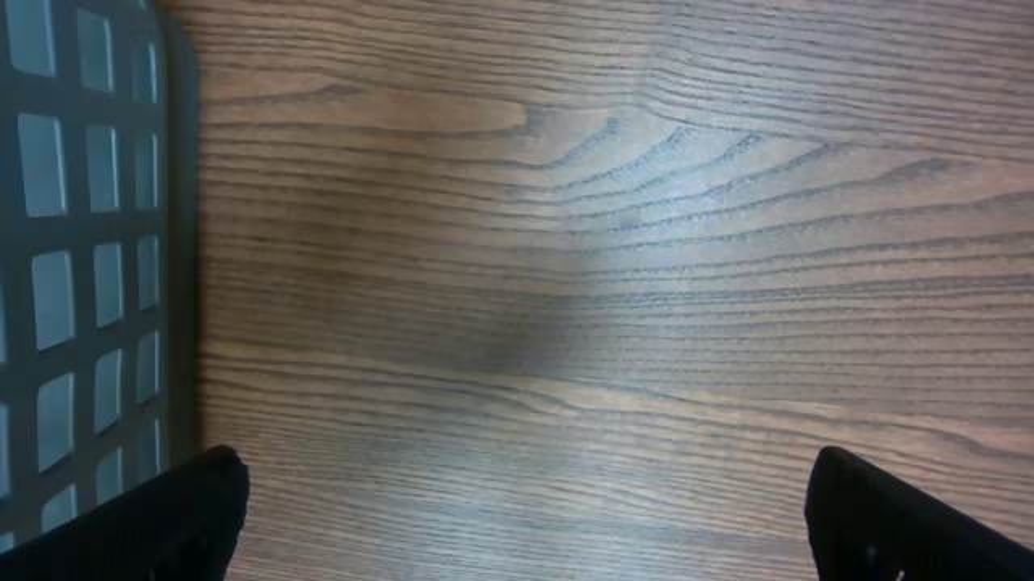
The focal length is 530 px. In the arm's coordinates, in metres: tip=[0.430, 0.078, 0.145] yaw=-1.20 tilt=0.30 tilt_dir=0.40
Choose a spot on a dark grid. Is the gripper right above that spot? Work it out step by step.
Dark grid: at (41, 96)
Where the gripper would land: (521, 312)
Offset right in the image ≈ -0.123 m
Offset up in the image ≈ 0.077 m
Image right, in the arm's axes = (cos(yaw), sin(yaw)) = (cos(-1.20), sin(-1.20)) = (0.362, -0.932)
Image up, in the arm's axes = (-sin(yaw), cos(yaw)) = (0.932, 0.362)
Move = offset right · image right + offset up · image up = -0.123 · (0.362, -0.932) + 0.077 · (0.932, 0.362) = (0.027, 0.143) m
Target = tip + move = (0.430, 0.078) + (0.027, 0.143) = (0.457, 0.221) m
Length of the move = √(0.027² + 0.143²) = 0.146 m
Lined up (within 0.02 m)? 0.146 ≥ 0.02, so no
